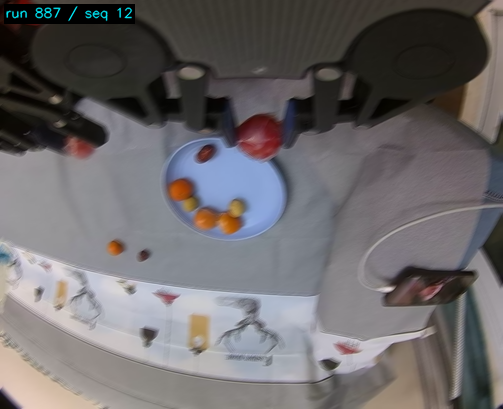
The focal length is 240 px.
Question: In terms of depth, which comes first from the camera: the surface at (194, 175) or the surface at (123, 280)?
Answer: the surface at (194, 175)

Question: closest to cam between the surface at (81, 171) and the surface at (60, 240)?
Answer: the surface at (81, 171)

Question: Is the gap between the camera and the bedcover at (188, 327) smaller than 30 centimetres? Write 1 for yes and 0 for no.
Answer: 0

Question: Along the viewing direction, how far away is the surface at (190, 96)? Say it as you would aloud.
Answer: seven centimetres

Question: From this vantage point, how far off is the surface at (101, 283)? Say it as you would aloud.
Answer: sixty-four centimetres

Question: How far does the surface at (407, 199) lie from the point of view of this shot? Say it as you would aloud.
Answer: twenty-one centimetres

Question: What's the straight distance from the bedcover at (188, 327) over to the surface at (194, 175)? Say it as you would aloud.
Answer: fifty centimetres

